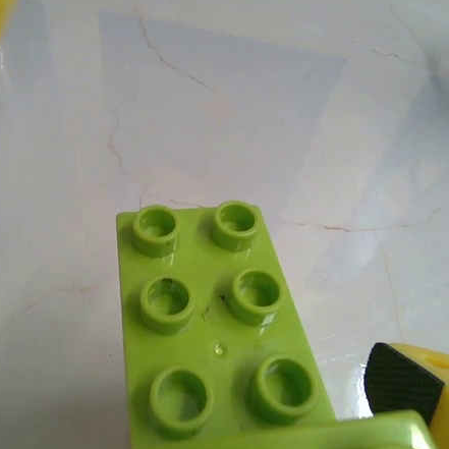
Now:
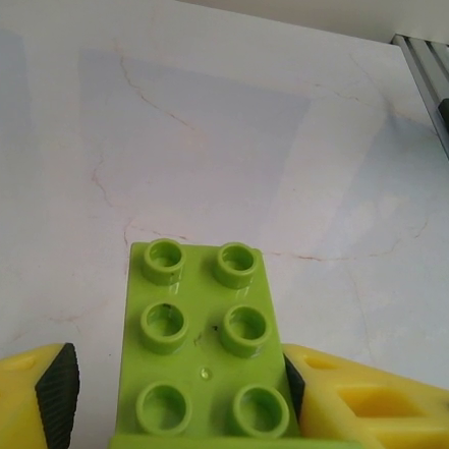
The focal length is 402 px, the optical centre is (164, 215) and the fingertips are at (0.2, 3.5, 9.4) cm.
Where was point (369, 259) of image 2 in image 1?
[402, 229]
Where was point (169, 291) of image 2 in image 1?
[163, 263]
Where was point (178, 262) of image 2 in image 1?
[173, 229]
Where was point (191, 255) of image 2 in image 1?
[187, 220]
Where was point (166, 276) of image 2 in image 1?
[160, 247]
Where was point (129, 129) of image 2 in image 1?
[147, 93]
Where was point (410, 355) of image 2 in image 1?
[443, 332]
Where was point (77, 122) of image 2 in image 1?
[95, 87]
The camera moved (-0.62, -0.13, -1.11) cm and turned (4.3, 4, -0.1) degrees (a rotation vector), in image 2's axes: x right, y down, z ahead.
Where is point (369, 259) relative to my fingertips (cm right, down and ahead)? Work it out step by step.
Same point in image 1: (402, 229)
Lens distortion: small
Corrected for the turn = (402, 229) rotated by (-4.3, -4, 0.1) degrees = (367, 259)
Disparity in x = 367 - 369 = -2 px, too small to triangulate
Depth by eye ≈ 24.5 cm
Right of the camera = (x - centre x) · depth / focal length = (369 - 164) · 24.5 / 402 = 12.5 cm
Down from the camera = (y - centre y) · depth / focal length = (259 - 215) · 24.5 / 402 = 2.7 cm
From the fingertips = (right, down, depth) - fingertips = (12.5, 2.7, 24.5) - (0.2, 3.5, 9.4) = (12.3, -0.8, 15.1) cm
Between the fingers? no
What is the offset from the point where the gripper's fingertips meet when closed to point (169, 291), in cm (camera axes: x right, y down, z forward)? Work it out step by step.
Same point in image 1: (163, 263)
Lens distortion: small
Corrected for the turn = (163, 263) rotated by (-4.3, -4, 0.1) degrees = (135, 294)
Disparity in x = 135 - 169 = -34 px
Pixels from centre = 135 - 164 = -29 px
Depth = (focal length · move right - pixels from centre · move ahead) / disparity = (402 · (-0.62) - (-29) · (-1.11)) / (-34) = (-249.24 - 32.19) / (-34) = -281.43 / (-34) = 8.3 cm
Right of the camera = (x - centre x) · depth / focal length = (169 - 164) · 8.3 / 402 = 0.1 cm
Down from the camera = (y - centre y) · depth / focal length = (291 - 215) · 8.3 / 402 = 1.6 cm
From the fingertips = (right, down, depth) - fingertips = (0.1, 1.6, 8.3) - (0.2, 3.5, 9.4) = (-0.1, -1.9, -1.1) cm
Between the fingers? no
